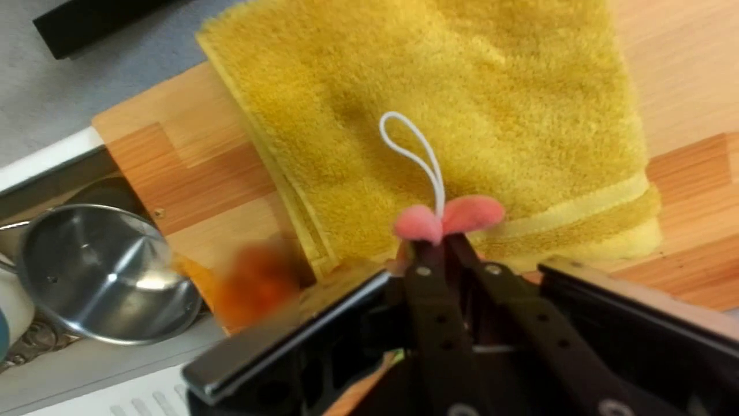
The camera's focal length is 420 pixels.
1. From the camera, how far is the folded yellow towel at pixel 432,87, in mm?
200mm
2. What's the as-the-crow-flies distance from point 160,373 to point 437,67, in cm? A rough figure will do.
27cm
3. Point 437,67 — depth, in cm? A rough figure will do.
20cm
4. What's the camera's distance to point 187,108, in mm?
229mm
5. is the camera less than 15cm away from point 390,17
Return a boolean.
False
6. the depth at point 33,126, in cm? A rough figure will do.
84cm
